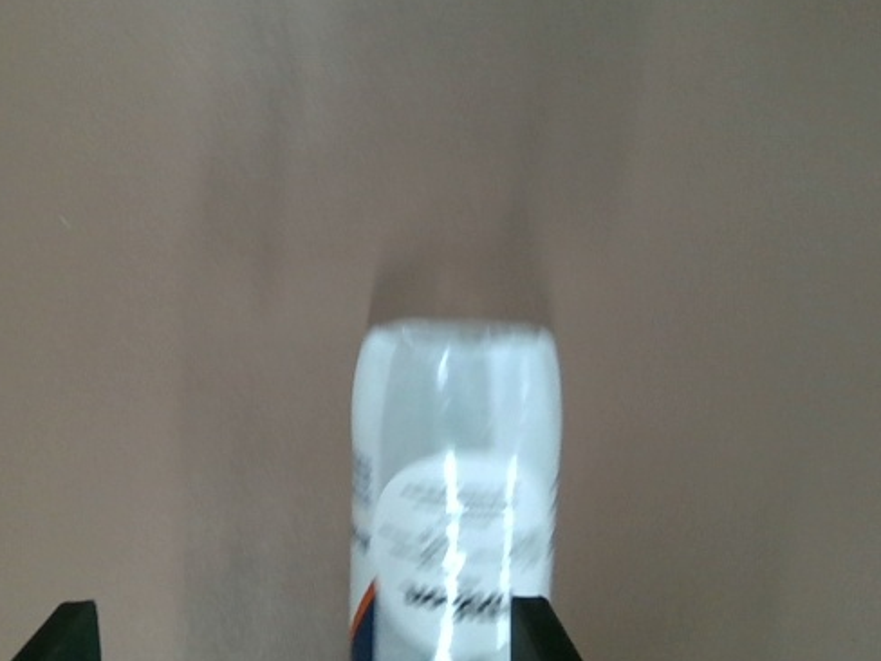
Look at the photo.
distance from fingertips to the can at (455, 515)?
a. 16.9cm
b. 36.2cm
c. 77.3cm
d. 7.9cm
Answer:
d
